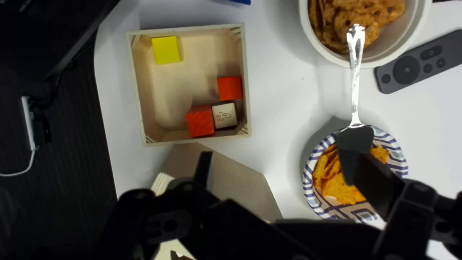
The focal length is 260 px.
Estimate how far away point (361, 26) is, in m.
0.292
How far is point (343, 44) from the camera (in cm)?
32.8
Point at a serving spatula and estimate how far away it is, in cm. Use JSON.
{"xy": [356, 86], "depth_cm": 31.8}
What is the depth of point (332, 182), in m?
0.379
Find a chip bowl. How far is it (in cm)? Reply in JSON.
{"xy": [308, 177], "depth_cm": 36.5}
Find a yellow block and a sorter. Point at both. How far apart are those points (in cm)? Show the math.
Yellow block: pixel (165, 50), depth ≈ 32.2 cm
Sorter: pixel (234, 181), depth ≈ 31.7 cm
Offset across the image ≈ 17.9 cm
Depth offset = 32.2 − 31.7 = 0.5 cm
Straight-line distance = √(offset across the image² + depth offset²) = √(17.9² + 0.5²) = 17.9 cm
